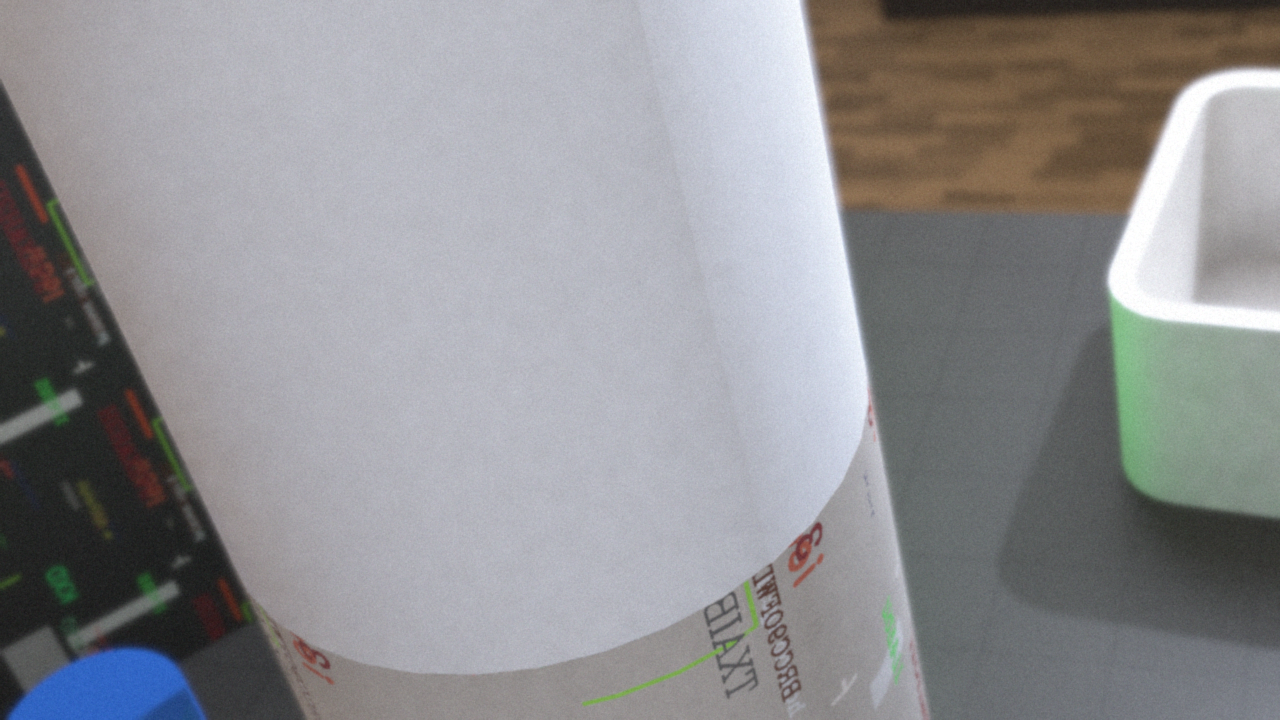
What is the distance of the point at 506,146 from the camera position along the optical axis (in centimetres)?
18.1

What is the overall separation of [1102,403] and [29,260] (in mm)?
251

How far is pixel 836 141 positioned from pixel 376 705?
1642mm

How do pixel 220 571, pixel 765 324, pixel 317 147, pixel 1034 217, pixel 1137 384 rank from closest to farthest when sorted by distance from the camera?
pixel 317 147
pixel 765 324
pixel 1137 384
pixel 220 571
pixel 1034 217

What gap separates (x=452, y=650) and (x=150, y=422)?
0.746ft

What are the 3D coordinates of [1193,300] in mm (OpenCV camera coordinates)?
(139, -15, 481)

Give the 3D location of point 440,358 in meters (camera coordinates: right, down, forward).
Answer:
(-0.020, 0.000, 0.193)

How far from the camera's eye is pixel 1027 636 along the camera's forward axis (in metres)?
0.41

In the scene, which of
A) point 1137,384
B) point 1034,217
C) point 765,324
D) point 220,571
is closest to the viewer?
point 765,324

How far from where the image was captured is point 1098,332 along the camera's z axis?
1.600 feet

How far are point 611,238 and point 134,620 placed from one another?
0.29m

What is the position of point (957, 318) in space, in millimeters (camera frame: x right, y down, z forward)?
(84, -11, 504)

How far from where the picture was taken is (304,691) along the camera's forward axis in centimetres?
24.7

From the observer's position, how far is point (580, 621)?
218 millimetres

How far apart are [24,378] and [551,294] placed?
25.0cm

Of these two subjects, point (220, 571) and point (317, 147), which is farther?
point (220, 571)

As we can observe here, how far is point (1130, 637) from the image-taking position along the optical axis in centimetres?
40.8

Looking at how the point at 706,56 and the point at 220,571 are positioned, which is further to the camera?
the point at 220,571

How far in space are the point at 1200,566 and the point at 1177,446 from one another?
2.7 cm

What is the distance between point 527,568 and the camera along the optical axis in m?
0.21

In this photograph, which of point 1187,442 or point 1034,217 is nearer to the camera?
point 1187,442

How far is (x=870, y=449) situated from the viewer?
0.25m

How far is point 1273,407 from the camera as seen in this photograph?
406mm
